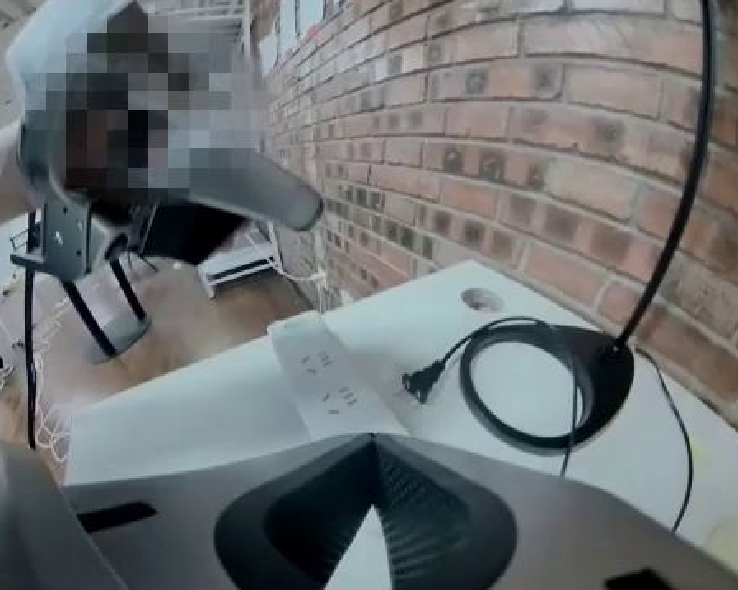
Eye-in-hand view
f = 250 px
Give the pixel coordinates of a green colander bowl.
The camera can't see the green colander bowl from here.
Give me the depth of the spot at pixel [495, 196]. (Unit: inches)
13.4 in
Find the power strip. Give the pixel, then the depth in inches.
[331, 379], 7.1 in
